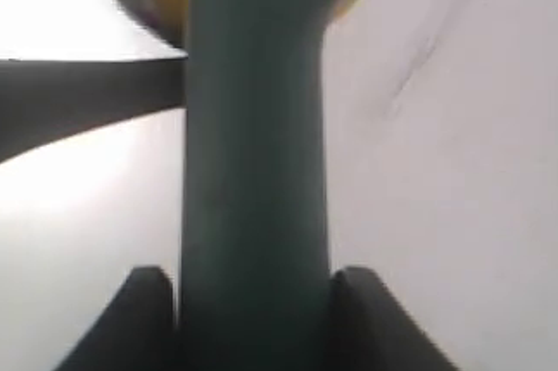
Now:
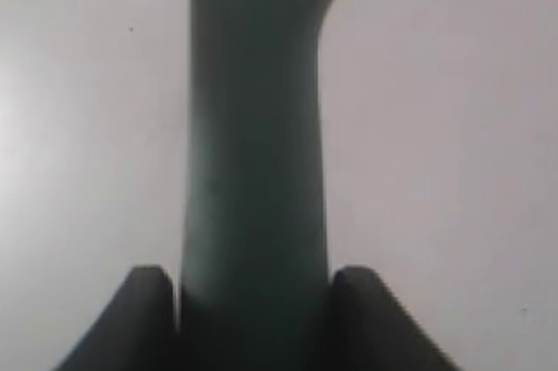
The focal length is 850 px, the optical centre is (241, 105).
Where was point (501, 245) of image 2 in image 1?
out of view
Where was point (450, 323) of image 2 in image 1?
out of view
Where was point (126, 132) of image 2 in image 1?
[325, 112]
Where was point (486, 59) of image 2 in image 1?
out of view
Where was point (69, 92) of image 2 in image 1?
hidden
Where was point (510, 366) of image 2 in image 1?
out of view
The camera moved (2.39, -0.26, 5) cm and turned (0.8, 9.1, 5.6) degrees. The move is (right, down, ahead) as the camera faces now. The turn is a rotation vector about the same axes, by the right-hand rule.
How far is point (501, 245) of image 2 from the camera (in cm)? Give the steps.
Same point in image 1: out of view, so can't triangulate
Estimated depth ≈ 24.6 cm
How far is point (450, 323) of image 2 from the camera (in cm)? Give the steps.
Same point in image 1: out of view, so can't triangulate
Estimated depth ≈ 24.6 cm
